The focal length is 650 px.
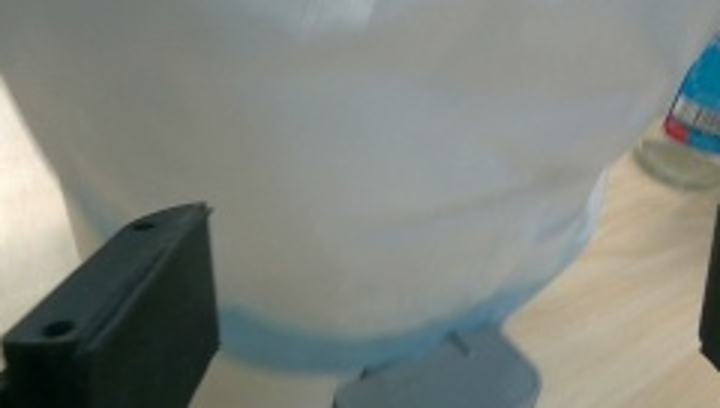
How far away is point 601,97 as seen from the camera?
144 millimetres

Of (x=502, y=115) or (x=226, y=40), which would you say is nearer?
(x=226, y=40)

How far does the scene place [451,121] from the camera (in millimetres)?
133

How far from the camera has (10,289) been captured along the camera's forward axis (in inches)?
10.72

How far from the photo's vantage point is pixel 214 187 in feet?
0.440

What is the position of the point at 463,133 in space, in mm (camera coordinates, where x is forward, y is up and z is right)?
(137, 15, 22)

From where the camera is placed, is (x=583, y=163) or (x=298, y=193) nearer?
(x=298, y=193)

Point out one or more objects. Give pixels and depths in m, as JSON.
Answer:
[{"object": "pedal", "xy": [436, 400], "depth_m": 0.214}]

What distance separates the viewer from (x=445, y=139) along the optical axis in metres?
0.135

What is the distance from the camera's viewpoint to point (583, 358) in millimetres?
278

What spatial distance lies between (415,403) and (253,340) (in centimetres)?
6.8

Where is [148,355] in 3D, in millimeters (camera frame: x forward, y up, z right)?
(75, -17, -24)

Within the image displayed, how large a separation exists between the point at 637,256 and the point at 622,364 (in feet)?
0.257

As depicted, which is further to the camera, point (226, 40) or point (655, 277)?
point (655, 277)

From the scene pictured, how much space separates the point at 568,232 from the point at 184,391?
152 mm

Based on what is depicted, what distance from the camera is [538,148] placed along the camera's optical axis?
148 millimetres

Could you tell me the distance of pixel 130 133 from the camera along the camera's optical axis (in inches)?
5.09

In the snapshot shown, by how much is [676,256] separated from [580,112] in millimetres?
233
